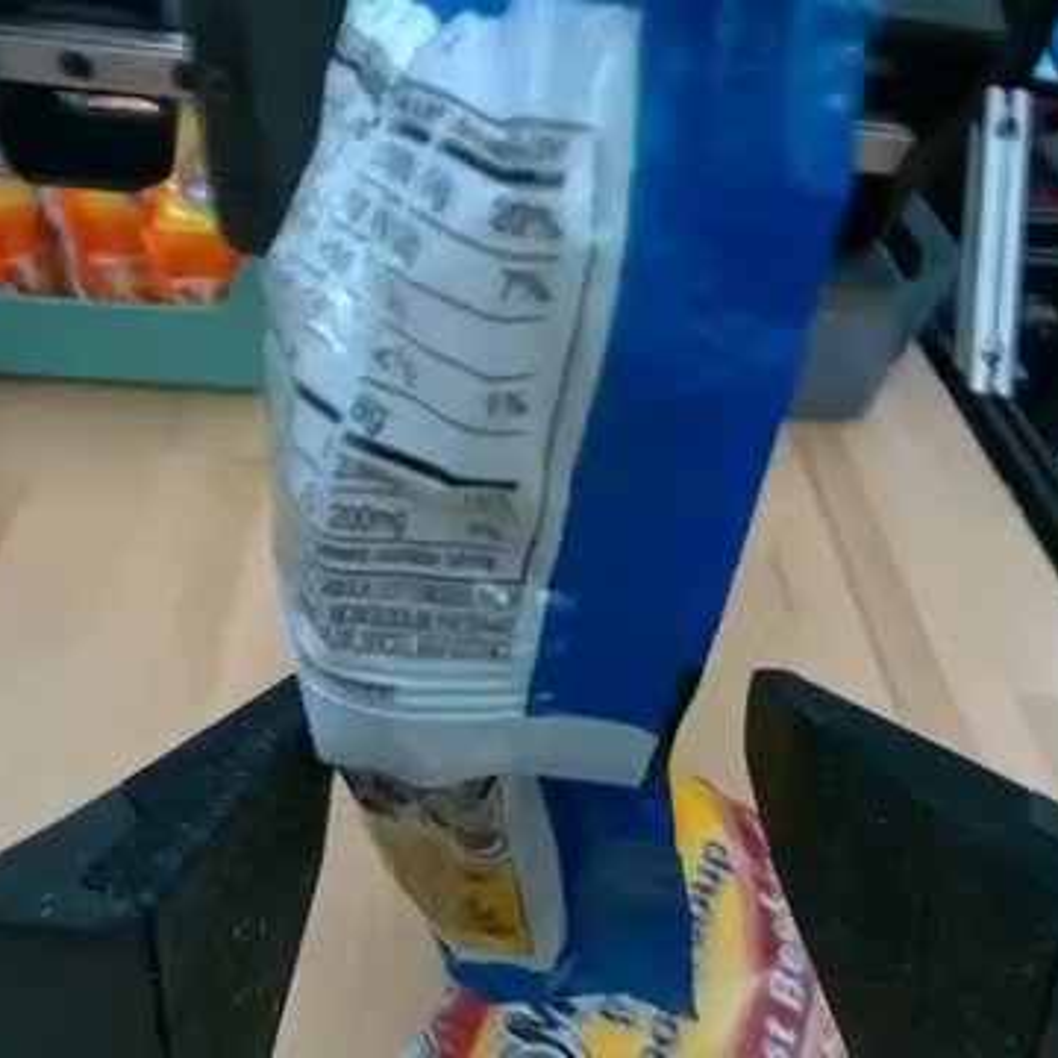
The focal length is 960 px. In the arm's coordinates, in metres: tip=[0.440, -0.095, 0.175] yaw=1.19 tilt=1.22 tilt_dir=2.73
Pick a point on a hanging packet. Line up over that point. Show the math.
Hanging packet: at (486, 383)
Going straight down, the gripper lands at: (537, 704)
Offset right in the image ≈ -0.011 m
Offset up in the image ≈ -0.009 m (measured in the arm's xy plane; from this camera angle, the point appears above the landing spot)
Image right, in the arm's axes = (cos(yaw), sin(yaw)) = (cos(1.19), sin(1.19)) = (0.372, 0.928)
Image up, in the arm's axes = (-sin(yaw), cos(yaw)) = (-0.928, 0.372)
Move = offset right × image right + offset up × image up = -0.011 × (0.372, 0.928) + (-0.009) × (-0.928, 0.372) = (0.004, -0.014) m
New position = tip + move = (0.440, -0.095) + (0.004, -0.014) = (0.444, -0.109) m
Distance to move = √(0.004² + (-0.014)²) = 0.015 m
Lined up already (within 0.02 m)? 0.015 < 0.02, so yes
